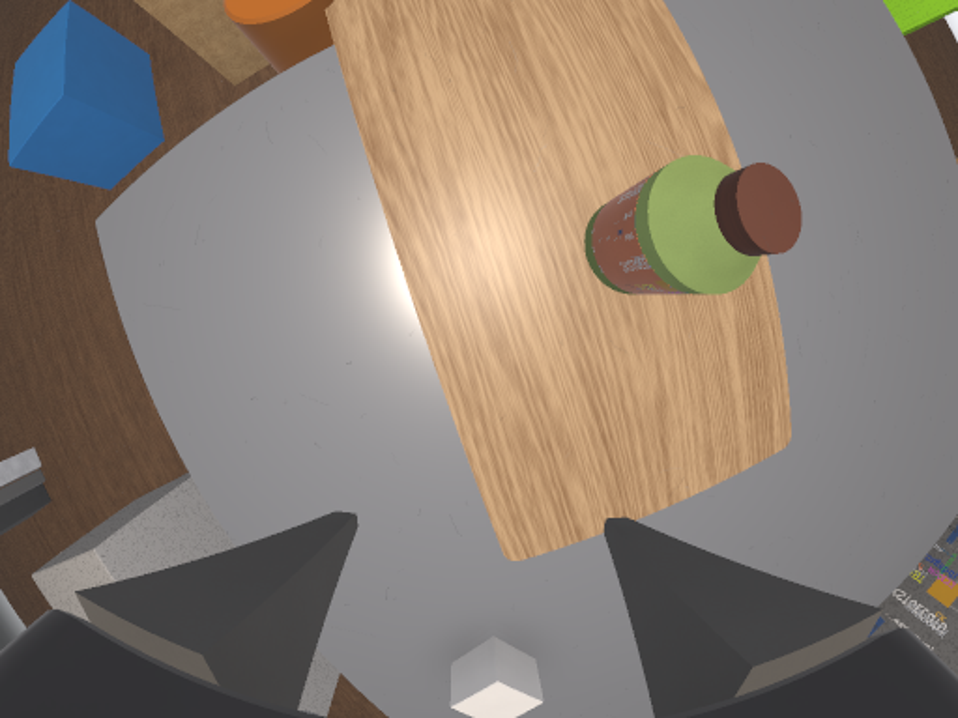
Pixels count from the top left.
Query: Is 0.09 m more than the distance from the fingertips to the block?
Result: no
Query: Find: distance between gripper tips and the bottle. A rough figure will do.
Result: 0.12 m
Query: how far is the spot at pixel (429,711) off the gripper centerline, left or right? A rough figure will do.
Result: left by 0.05 m
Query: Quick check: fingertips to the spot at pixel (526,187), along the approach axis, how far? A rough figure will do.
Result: 0.13 m
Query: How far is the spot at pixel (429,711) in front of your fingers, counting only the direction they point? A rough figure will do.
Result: 0.13 m
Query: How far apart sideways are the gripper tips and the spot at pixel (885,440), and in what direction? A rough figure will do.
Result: right by 0.40 m
